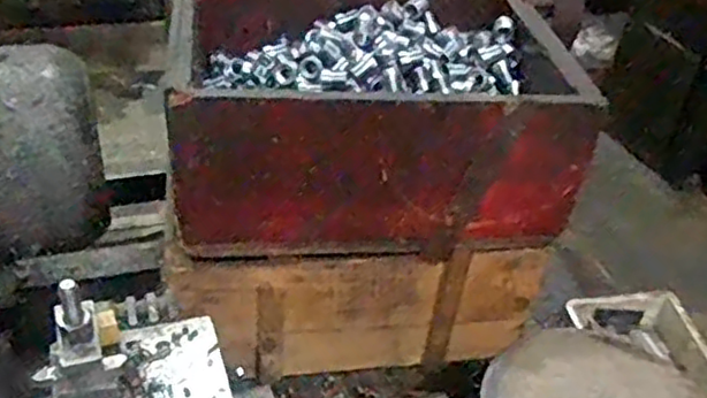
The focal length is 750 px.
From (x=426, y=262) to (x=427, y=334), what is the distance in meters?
0.095

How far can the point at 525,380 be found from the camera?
0.594 metres

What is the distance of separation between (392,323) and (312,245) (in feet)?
0.431

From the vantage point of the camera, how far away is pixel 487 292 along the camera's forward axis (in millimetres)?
723

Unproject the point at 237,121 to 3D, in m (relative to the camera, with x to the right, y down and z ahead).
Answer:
(-0.088, -0.059, 0.570)

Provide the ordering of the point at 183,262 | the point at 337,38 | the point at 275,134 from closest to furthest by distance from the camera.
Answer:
the point at 275,134
the point at 183,262
the point at 337,38

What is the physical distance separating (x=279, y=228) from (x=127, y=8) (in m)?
0.710

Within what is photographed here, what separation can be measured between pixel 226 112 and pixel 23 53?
228mm

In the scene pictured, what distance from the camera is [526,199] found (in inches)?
26.14

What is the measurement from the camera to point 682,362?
0.793 meters

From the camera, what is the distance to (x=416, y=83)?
697 millimetres

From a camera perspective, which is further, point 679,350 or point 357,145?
point 679,350

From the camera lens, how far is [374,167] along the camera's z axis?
2.018 ft

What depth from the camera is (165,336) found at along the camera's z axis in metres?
0.527

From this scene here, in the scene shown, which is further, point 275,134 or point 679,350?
point 679,350

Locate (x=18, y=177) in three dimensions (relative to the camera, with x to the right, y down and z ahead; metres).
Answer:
(-0.281, -0.018, 0.626)

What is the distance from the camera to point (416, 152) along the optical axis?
0.611 meters

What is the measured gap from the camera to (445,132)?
601mm

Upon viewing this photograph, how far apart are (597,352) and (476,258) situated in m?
0.135

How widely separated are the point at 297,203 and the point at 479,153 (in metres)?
0.156

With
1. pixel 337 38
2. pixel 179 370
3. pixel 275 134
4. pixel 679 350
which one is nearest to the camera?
pixel 179 370

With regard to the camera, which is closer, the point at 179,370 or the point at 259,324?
the point at 179,370

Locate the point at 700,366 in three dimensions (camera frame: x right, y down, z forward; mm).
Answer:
(355, 172, 764)
